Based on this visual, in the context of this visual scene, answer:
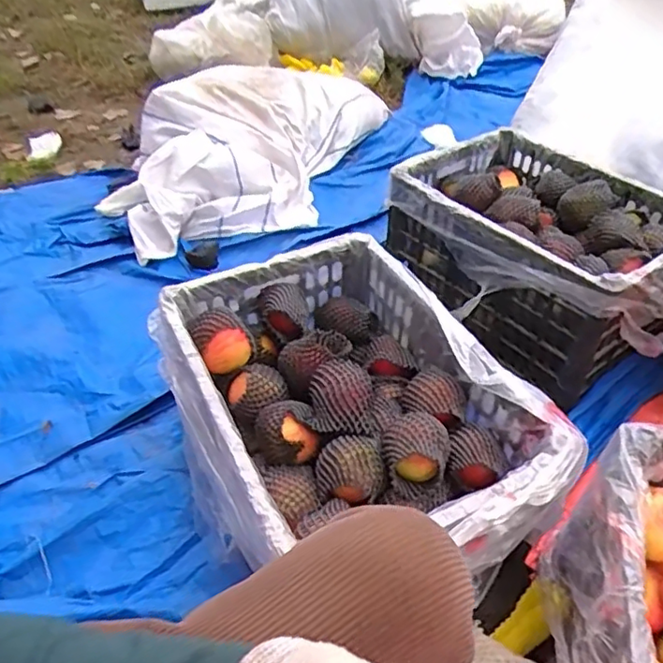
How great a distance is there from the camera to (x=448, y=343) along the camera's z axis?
79.6 centimetres

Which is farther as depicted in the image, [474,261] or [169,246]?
[169,246]

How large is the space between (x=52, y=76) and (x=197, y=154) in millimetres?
1377

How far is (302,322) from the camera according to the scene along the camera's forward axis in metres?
0.902

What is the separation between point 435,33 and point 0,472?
6.652ft

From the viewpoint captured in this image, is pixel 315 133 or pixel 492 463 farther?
pixel 315 133

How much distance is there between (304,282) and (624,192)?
0.649 m

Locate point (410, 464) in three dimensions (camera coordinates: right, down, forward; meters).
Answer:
(0.090, 0.152, 0.682)

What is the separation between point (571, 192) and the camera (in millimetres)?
1127

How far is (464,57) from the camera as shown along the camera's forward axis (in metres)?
2.256

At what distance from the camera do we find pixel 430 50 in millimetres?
2267

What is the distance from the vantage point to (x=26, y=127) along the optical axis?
2168mm

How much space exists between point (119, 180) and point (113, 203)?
0.599 feet

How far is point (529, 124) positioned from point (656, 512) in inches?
40.77

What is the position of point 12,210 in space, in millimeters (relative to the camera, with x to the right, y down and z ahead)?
(-906, -344, 1703)

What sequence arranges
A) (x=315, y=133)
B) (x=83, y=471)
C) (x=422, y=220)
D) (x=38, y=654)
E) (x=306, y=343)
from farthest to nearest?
(x=315, y=133) → (x=422, y=220) → (x=83, y=471) → (x=306, y=343) → (x=38, y=654)

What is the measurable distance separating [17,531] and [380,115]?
4.687 feet

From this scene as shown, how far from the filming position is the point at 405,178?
1.128m

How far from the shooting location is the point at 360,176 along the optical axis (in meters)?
1.780

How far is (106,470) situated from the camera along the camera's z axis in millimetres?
1018

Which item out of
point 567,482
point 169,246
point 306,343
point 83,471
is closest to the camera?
point 567,482

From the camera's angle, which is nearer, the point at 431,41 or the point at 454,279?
the point at 454,279

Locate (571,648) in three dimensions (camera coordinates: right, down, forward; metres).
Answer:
(0.245, 0.323, 0.611)
